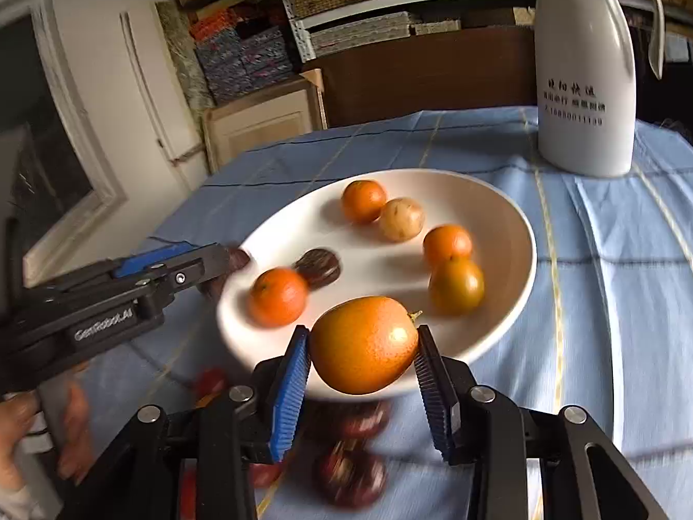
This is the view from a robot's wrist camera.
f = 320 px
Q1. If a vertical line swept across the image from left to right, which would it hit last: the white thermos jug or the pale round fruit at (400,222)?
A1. the white thermos jug

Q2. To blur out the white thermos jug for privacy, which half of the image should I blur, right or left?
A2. right

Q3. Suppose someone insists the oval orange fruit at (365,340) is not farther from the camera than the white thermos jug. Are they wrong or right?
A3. right

